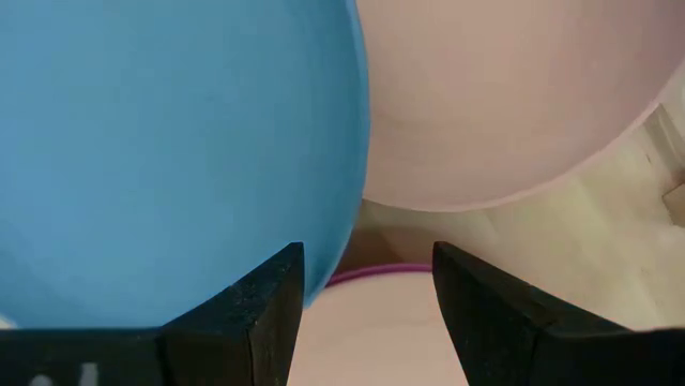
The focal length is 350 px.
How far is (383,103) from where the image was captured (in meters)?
0.15

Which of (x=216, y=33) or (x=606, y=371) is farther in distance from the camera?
(x=216, y=33)

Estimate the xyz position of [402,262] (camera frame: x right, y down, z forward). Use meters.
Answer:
(0.030, 0.032, 0.167)

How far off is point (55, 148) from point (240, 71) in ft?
0.30

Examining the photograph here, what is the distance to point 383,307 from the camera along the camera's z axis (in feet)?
0.54

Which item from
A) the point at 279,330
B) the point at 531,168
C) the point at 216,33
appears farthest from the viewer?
the point at 531,168

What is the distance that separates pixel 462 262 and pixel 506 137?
9.2 cm

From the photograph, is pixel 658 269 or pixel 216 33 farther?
pixel 658 269

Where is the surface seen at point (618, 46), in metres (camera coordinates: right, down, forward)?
(0.121, -0.065, 0.150)

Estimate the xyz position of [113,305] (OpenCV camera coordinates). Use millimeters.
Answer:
(-107, 52, 164)

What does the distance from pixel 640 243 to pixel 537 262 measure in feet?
0.17

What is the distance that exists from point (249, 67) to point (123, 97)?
0.190 ft

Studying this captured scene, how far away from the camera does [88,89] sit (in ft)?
0.48

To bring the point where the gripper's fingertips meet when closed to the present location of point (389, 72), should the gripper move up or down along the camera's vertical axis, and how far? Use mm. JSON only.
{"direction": "up", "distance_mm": 71}

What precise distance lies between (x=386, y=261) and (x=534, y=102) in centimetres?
9.8

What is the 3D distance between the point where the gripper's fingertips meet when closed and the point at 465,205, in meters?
0.06

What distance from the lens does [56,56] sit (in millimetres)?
142

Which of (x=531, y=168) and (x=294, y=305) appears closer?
(x=294, y=305)

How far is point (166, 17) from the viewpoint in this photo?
13.5 cm

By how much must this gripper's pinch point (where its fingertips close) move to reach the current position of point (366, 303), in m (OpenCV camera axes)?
(0.002, 0.032, 0.054)

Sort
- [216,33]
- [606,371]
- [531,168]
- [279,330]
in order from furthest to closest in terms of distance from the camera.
[531,168] → [216,33] → [279,330] → [606,371]

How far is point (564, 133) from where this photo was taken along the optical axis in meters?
0.16

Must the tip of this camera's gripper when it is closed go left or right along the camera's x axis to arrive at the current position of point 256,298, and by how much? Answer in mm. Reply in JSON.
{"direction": "left", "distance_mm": 27}

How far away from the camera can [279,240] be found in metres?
0.15

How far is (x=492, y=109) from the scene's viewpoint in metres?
0.15

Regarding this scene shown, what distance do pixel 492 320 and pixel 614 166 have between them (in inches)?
5.39

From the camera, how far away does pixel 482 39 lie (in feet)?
0.49
